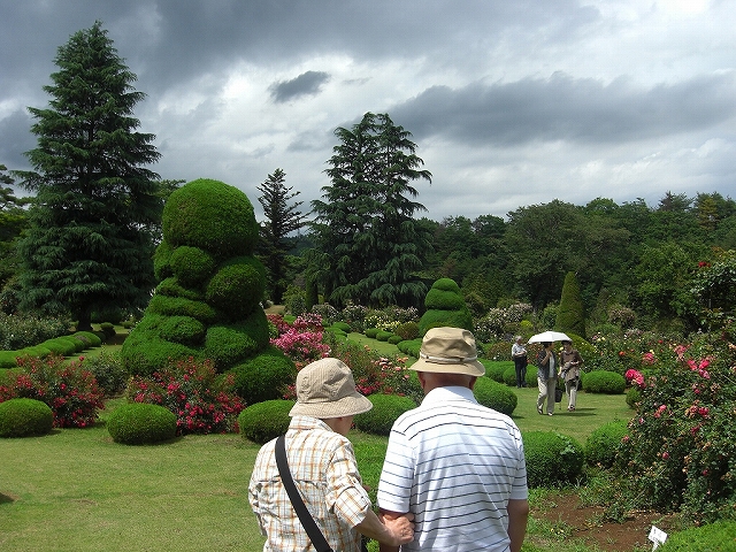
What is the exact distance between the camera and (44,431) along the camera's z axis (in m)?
11.1

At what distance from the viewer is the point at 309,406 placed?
3.01 m

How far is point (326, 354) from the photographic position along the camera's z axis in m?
14.8

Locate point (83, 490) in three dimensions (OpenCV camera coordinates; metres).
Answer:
(-3.45, 2.60, 7.95)

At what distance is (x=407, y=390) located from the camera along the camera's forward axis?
1419 cm

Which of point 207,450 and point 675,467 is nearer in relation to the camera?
point 675,467

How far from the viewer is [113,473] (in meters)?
8.80

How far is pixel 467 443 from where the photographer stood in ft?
8.87

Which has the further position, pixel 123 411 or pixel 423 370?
pixel 123 411

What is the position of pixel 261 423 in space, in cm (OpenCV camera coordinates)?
(-170, 236, 1047)

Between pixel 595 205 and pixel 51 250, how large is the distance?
59870 millimetres

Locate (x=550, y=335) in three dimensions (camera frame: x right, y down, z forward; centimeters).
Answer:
(394, 128, 1418)

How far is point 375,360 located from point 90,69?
24.3 metres

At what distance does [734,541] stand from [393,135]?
43.2m

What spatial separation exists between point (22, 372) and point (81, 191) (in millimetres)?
20370

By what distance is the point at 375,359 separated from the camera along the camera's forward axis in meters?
14.9

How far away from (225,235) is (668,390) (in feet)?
27.6

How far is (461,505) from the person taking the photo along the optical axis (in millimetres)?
2689

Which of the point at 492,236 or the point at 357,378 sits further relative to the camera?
the point at 492,236

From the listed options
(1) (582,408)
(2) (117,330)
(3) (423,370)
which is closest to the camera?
(3) (423,370)

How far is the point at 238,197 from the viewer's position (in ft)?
43.9

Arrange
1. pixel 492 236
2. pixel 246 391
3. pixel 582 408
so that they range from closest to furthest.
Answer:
1. pixel 246 391
2. pixel 582 408
3. pixel 492 236

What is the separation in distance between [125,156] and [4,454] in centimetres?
2353
